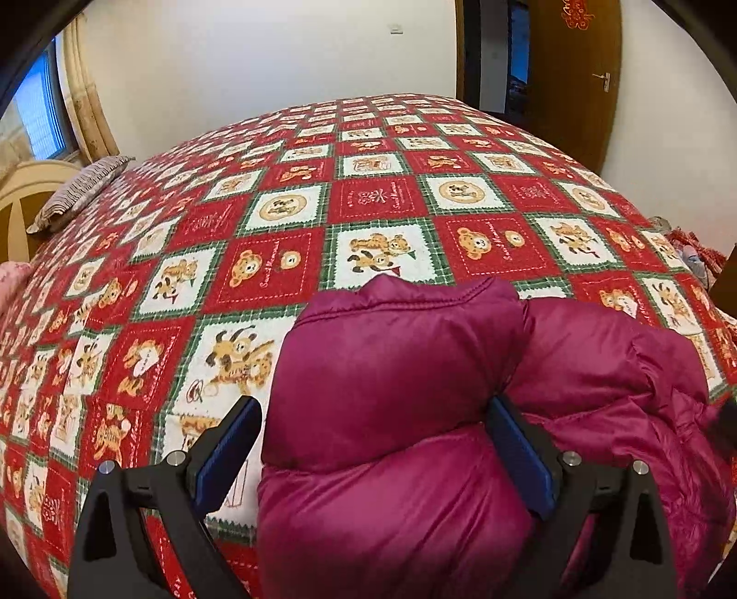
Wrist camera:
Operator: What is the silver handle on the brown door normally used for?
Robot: Opening and closing the door
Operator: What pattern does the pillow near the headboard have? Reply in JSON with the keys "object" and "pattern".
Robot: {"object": "pillow", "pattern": "striped"}
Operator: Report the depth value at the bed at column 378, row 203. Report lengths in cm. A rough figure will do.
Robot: The bed at column 378, row 203 lies at roughly 26 centimeters from the camera.
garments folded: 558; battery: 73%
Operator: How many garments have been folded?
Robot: 558 garments
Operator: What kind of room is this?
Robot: A bedroom
